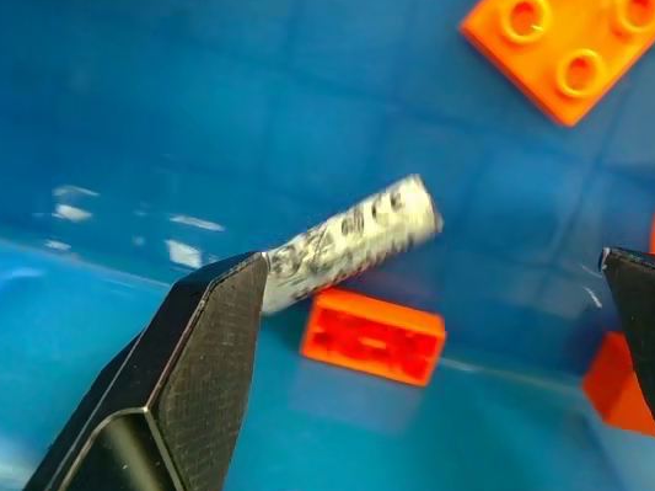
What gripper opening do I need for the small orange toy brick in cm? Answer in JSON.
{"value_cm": 1.9}
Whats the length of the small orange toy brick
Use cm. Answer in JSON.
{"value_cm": 3.4}
